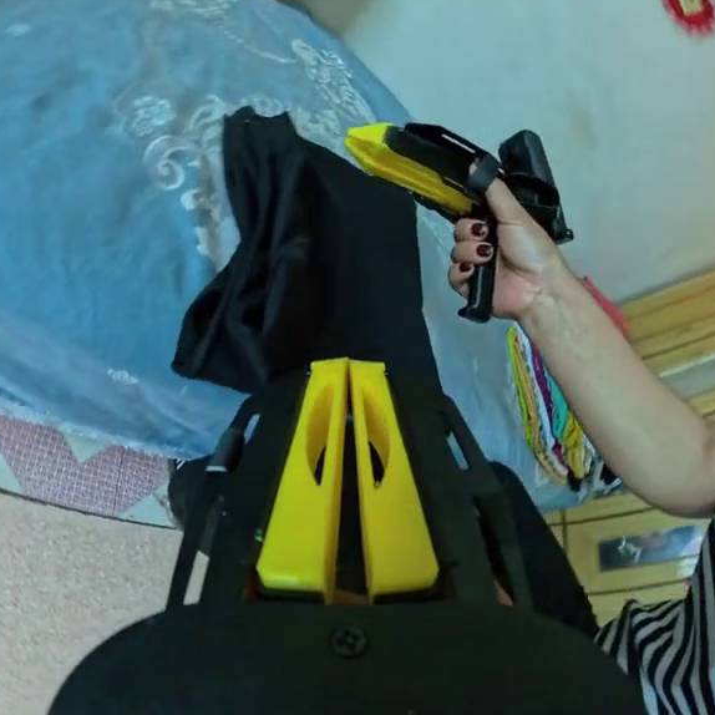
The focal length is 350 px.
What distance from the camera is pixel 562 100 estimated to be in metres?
1.159

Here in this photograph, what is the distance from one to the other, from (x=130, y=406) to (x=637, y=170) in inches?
91.30

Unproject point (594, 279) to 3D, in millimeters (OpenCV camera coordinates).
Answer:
(1705, -575, 2155)

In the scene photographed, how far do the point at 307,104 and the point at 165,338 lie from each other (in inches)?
25.98

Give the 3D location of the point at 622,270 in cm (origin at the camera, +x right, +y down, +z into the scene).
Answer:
(188.1, -63.4, 203.7)

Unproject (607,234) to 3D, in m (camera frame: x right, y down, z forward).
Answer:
(1.565, -0.784, 1.800)

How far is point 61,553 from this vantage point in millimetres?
596

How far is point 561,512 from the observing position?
207.4 centimetres

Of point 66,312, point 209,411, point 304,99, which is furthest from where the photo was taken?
point 304,99

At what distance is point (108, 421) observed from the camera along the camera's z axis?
451 millimetres

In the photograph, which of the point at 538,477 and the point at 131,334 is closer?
the point at 131,334

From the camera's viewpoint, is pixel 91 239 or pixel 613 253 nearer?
pixel 91 239

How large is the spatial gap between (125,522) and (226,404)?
745mm

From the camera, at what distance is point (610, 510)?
1859 mm

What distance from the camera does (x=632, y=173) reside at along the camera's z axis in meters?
1.399

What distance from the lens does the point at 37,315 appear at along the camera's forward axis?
0.717ft

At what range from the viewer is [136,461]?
0.844 metres

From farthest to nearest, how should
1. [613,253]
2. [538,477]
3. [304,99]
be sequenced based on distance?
[613,253]
[538,477]
[304,99]

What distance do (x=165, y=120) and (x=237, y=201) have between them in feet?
0.478

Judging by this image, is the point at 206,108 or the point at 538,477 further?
the point at 538,477

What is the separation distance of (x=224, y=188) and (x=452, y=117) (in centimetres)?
138.8

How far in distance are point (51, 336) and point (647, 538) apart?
2.809m

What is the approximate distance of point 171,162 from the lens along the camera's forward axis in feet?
1.090
